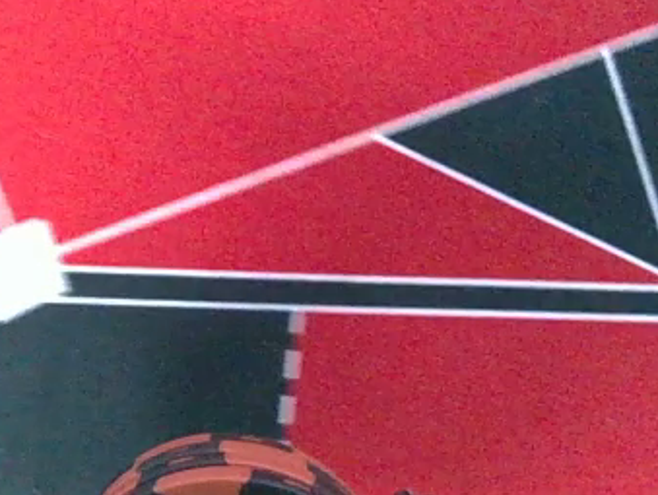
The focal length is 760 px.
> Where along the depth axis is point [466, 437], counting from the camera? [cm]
~13.1 cm.
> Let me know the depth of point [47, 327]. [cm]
~11.6 cm.
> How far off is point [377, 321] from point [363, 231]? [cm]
~1.5 cm.
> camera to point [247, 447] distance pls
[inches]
~3.5 in.
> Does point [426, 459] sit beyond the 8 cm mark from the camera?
Yes.
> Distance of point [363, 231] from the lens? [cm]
~12.5 cm.
